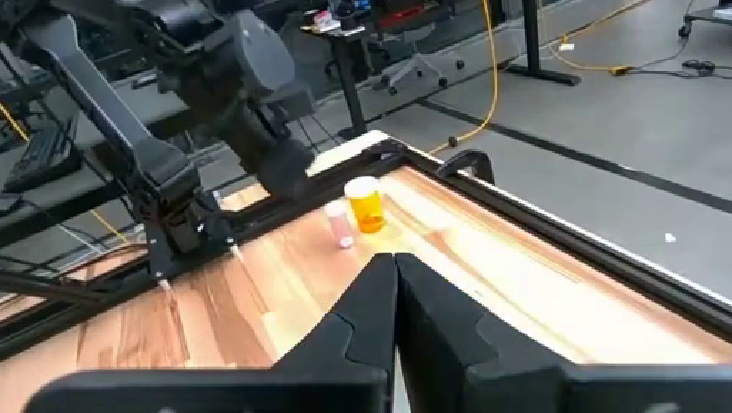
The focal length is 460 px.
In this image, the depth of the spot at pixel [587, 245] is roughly 0.50 m.
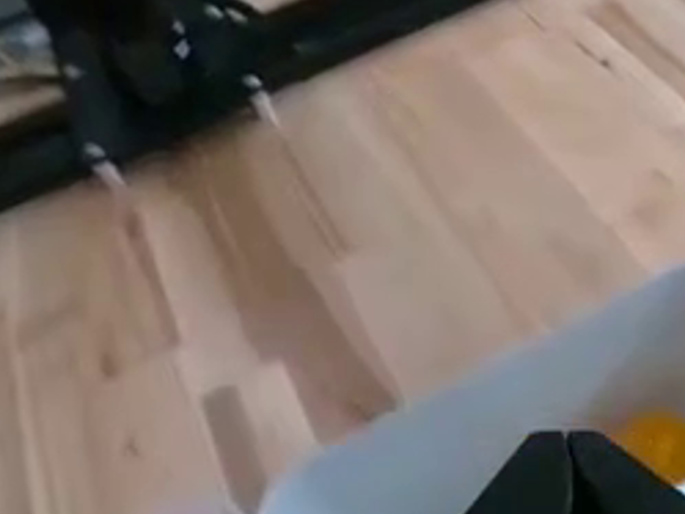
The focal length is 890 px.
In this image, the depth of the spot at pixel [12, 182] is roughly 0.60 m.
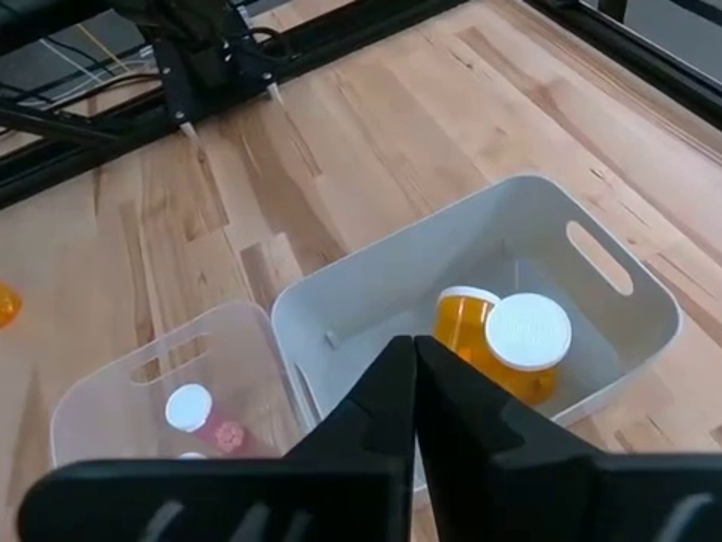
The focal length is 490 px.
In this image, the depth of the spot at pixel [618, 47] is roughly 0.47 m.
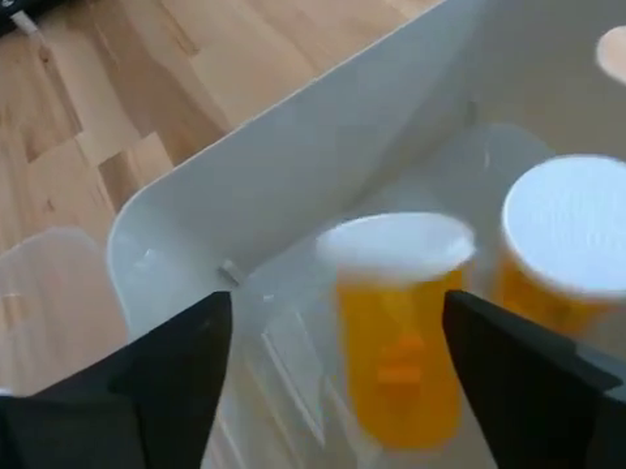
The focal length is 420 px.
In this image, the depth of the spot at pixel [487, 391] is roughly 0.09 m.
